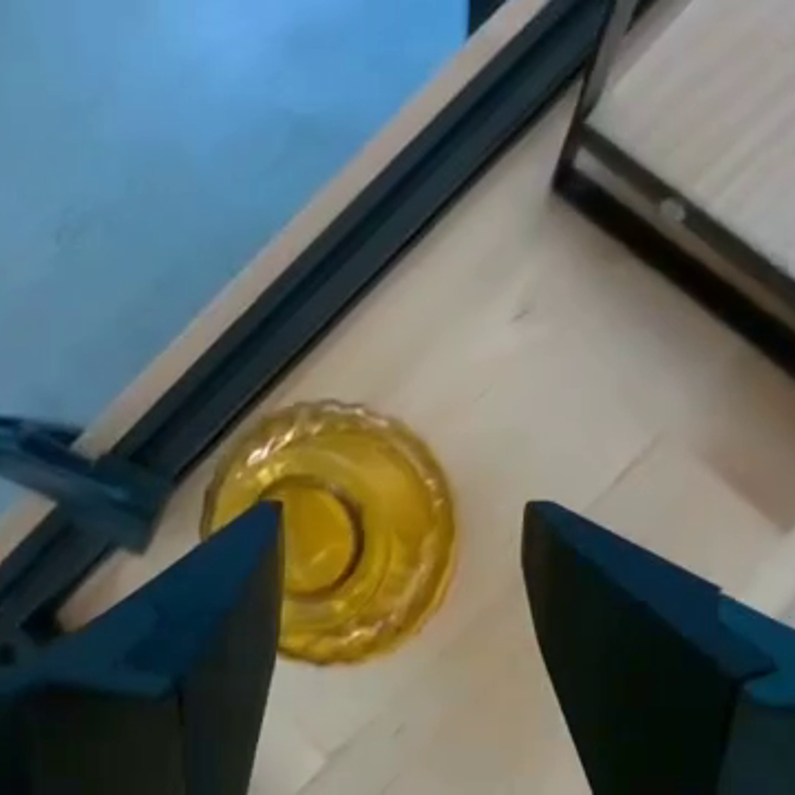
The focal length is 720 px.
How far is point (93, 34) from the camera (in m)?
1.209
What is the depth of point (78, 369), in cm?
115.0
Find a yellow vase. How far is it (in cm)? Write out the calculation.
Location: (332, 460)
Edge pixels: (263, 417), (411, 632)
Size in pixels = √((411 - 263)² + (632 - 417)²) = 261 px
Physical size ≈ 5.7 cm
Distance = focal length · physical size / size in pixels = 720 · 5.7 / 261 = 15.7 cm
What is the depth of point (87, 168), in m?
1.185
